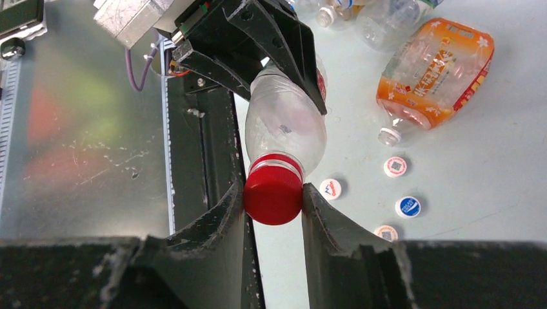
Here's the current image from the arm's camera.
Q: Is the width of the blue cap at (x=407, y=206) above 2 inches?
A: no
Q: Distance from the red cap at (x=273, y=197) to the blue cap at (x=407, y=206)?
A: 11.9 inches
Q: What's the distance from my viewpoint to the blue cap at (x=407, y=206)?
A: 14.6 inches
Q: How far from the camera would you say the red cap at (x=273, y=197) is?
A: 5.2 inches
